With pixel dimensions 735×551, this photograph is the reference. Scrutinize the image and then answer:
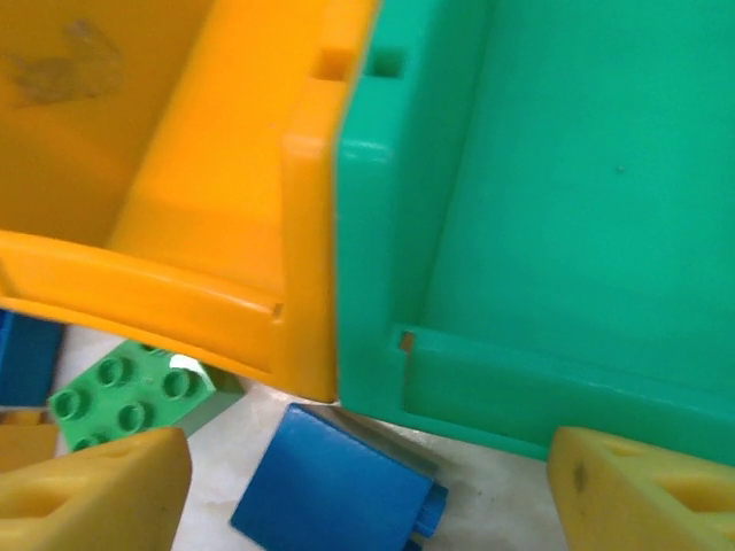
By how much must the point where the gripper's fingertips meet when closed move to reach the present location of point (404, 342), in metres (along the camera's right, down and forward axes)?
(0.007, -0.022, 0.002)

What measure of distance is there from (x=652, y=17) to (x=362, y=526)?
7.20 inches

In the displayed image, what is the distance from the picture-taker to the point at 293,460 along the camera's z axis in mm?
106

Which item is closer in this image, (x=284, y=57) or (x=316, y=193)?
(x=316, y=193)

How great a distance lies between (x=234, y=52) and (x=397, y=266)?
144 mm

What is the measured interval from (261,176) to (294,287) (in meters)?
0.09

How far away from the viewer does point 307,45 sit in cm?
17.5

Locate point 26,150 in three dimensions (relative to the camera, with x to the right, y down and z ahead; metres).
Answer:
(-0.106, -0.040, 0.139)

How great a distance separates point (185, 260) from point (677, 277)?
0.15 m

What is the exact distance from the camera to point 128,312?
117 millimetres

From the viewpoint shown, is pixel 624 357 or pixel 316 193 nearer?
pixel 316 193

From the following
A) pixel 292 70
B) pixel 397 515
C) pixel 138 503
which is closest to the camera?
pixel 138 503

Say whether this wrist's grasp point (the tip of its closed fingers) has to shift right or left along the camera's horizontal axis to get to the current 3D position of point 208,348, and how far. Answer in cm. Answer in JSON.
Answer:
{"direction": "left", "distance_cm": 4.1}

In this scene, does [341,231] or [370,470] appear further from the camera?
[370,470]

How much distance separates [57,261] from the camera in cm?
11.4

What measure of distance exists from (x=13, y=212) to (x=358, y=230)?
121 millimetres

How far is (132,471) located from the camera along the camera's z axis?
73 millimetres

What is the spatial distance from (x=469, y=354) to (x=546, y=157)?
0.09m

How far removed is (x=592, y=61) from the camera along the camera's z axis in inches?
5.99

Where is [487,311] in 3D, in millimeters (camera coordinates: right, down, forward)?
(36, 9, 134)

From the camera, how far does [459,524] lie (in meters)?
0.12

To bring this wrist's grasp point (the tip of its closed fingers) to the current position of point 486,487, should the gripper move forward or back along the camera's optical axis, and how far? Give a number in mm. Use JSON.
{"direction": "forward", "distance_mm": 31}

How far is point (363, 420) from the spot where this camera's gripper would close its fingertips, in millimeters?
42

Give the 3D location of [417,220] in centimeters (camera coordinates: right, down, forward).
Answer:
(1.1, -1.3, 9.8)

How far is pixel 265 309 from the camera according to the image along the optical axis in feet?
0.33

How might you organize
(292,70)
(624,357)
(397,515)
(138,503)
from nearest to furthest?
(138,503) < (397,515) < (624,357) < (292,70)

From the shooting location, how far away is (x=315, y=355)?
100mm
